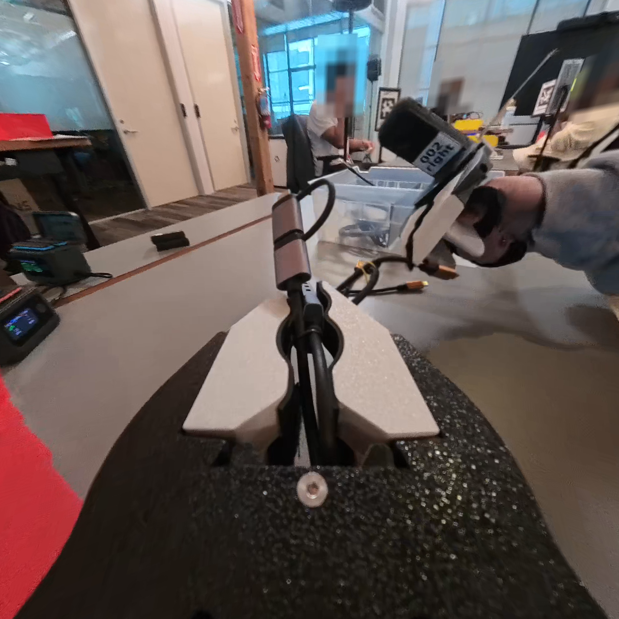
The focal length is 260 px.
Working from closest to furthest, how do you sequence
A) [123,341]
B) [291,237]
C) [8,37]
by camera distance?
[291,237], [123,341], [8,37]

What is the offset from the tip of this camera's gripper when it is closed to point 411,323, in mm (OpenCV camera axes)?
(111, 30, 131)

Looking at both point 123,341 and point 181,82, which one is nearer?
point 123,341

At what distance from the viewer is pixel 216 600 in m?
0.038

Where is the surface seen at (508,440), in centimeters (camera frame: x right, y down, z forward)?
(13.5, 8.9, 17.6)

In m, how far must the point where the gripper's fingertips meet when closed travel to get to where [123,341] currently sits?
0.235

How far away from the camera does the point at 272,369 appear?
0.263 ft

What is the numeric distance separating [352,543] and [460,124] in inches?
141.63

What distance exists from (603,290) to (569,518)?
0.236 m

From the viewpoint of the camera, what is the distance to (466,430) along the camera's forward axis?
0.064 metres

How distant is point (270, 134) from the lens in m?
4.371

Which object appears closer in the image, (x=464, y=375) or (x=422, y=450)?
(x=422, y=450)

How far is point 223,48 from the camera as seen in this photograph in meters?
3.956

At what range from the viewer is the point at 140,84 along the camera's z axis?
10.491ft

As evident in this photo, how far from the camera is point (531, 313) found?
29.0cm

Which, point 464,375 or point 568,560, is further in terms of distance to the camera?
point 464,375

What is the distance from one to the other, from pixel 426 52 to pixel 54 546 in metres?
7.022

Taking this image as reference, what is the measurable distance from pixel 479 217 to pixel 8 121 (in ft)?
6.592

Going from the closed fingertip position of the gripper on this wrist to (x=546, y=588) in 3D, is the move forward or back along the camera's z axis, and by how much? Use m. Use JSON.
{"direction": "back", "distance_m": 0.112}

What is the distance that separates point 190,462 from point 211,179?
5054mm

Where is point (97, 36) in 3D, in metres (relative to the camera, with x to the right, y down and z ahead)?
(-2.258, -2.899, 2.762)

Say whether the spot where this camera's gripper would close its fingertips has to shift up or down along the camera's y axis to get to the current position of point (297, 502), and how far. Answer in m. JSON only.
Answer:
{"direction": "down", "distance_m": 0.051}

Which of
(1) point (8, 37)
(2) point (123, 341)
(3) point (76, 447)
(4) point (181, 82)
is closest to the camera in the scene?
(3) point (76, 447)

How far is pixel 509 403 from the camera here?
0.199 meters

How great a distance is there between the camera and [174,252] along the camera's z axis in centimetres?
47.0

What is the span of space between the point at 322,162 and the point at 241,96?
141.41 inches

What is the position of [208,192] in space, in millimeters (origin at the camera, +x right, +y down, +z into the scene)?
(-1680, -1948, 4316)
